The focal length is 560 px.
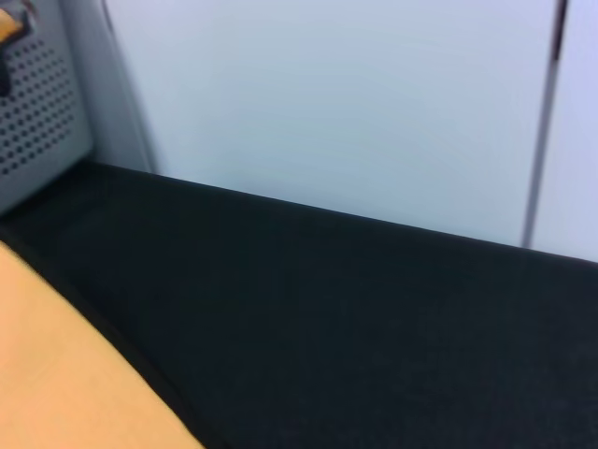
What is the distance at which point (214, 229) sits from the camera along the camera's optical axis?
446 mm

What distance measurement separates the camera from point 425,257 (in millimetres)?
389

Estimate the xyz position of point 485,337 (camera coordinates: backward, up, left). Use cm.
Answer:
(-32.2, -6.3, -10.2)

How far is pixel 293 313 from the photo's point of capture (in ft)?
1.157

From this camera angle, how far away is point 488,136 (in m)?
0.391

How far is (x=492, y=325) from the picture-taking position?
1.083ft

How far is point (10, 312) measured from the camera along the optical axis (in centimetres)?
36.2

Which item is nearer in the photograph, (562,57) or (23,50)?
(562,57)

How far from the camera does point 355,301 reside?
1.174 ft

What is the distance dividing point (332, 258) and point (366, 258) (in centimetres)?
2.4

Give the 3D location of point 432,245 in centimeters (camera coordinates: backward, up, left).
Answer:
(-39.8, -1.4, -8.9)

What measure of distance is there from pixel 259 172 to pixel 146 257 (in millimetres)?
147

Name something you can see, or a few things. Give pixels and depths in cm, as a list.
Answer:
- tablecloth (375, 319): 34.3 cm
- box (37, 122): 49.7 cm
- white wall (328, 102): 44.2 cm
- towel (64, 373): 31.6 cm

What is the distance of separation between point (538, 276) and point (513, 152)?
86 millimetres

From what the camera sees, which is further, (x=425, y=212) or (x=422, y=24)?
(x=425, y=212)

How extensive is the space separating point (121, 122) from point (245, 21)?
200 mm

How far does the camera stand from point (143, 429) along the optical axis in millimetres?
281

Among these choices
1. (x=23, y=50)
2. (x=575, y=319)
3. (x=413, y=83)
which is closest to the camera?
(x=575, y=319)
